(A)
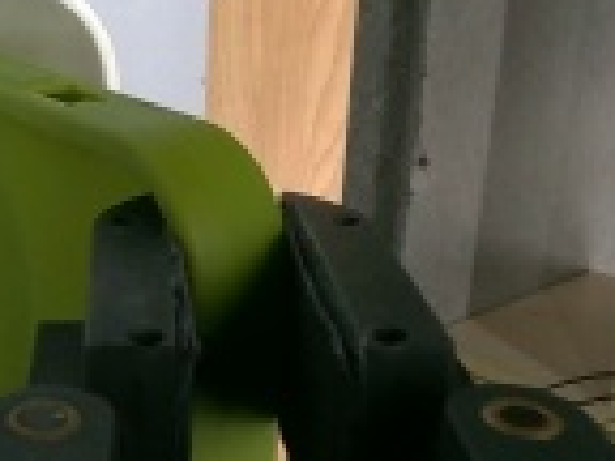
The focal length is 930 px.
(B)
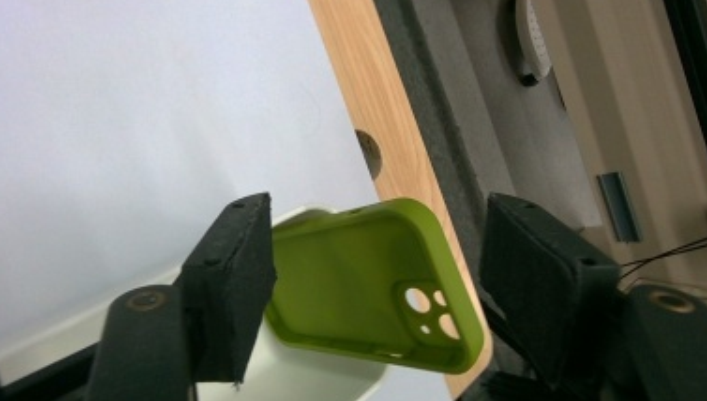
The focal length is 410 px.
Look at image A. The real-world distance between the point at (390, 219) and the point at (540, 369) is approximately 0.33 m.
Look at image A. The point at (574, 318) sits 1.76 m from the camera.
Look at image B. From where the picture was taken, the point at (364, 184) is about 0.33 m away.
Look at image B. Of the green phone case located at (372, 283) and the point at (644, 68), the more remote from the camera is the point at (644, 68).
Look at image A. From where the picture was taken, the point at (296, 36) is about 0.37 m away.
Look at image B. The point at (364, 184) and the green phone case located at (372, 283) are 0.15 m apart.
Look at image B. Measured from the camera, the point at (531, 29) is 1.63 m away.
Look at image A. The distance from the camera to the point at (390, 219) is 1.49 m.
